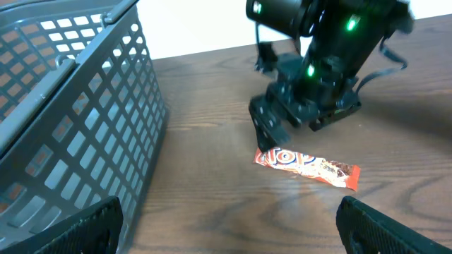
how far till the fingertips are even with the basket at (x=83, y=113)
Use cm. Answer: Roughly 14.9 cm
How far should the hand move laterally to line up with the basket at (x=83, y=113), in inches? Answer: Left: 5.9 in
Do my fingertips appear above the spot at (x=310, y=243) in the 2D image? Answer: Yes
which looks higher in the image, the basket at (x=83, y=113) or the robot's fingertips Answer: The basket at (x=83, y=113)
